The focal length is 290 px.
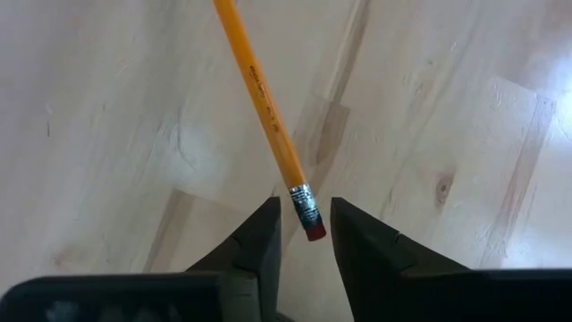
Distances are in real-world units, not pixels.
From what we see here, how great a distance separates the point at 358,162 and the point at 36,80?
0.149 meters

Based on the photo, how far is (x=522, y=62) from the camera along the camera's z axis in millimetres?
156

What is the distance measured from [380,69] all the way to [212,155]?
9.2 centimetres

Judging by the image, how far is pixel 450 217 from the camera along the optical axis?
0.152 meters

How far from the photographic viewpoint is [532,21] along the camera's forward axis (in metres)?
0.156

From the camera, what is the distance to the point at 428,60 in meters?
0.148

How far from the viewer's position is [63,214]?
12.6 cm

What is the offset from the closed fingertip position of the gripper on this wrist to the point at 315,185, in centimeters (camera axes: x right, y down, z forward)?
(0.5, -0.6, 3.2)

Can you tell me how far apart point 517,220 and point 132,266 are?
0.652ft

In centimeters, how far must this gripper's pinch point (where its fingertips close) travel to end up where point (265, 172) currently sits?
3.7

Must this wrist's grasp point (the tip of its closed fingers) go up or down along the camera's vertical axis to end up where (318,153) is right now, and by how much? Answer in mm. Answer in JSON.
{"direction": "up", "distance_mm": 21}

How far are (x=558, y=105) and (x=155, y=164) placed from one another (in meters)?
0.214

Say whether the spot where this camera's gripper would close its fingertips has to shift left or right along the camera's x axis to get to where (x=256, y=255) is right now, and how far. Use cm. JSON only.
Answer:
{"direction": "left", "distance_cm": 1.7}

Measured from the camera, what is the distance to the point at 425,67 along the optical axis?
0.148 meters

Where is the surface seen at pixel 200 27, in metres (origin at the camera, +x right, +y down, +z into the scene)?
(-0.038, -0.060, 0.132)

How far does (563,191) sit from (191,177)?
7.92 inches

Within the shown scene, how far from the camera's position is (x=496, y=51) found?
0.502 ft

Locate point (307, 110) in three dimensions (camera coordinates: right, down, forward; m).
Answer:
(0.011, -0.023, 0.140)

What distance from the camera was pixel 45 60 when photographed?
124 millimetres

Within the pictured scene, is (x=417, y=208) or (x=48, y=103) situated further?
(x=417, y=208)

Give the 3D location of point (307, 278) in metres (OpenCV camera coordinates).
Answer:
(0.011, 0.058, 0.142)

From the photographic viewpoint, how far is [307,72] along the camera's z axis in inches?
5.48

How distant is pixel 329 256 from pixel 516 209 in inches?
4.24

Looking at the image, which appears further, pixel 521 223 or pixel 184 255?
pixel 521 223
